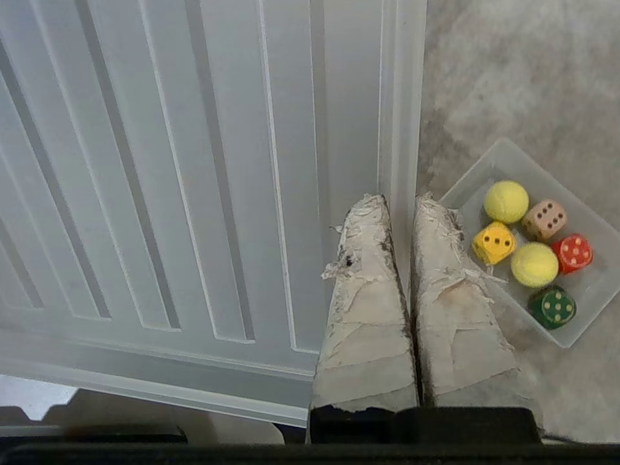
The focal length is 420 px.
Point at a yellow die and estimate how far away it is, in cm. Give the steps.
Pixel: (495, 244)
Edges: (483, 230), (504, 258)
Size in pixels = sqrt((504 - 483)^2 + (258 - 230)^2) = 35 px
True size: about 4.9 cm
Depth = focal length * true size / size in pixels = 420 * 4.9 / 35 = 58.8 cm
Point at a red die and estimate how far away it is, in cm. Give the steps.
Pixel: (572, 249)
Edges: (565, 237), (579, 268)
Size in pixels = sqrt((579 - 565)^2 + (268 - 237)^2) = 34 px
True size: about 4.7 cm
Depth = focal length * true size / size in pixels = 420 * 4.7 / 34 = 58.1 cm
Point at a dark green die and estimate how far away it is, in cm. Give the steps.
Pixel: (552, 305)
Edges: (538, 292), (567, 321)
Size in pixels = sqrt((567 - 538)^2 + (321 - 292)^2) = 41 px
True size: about 5.4 cm
Depth = focal length * true size / size in pixels = 420 * 5.4 / 41 = 55.3 cm
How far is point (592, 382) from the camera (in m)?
0.603
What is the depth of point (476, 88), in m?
0.694
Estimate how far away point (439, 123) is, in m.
0.689
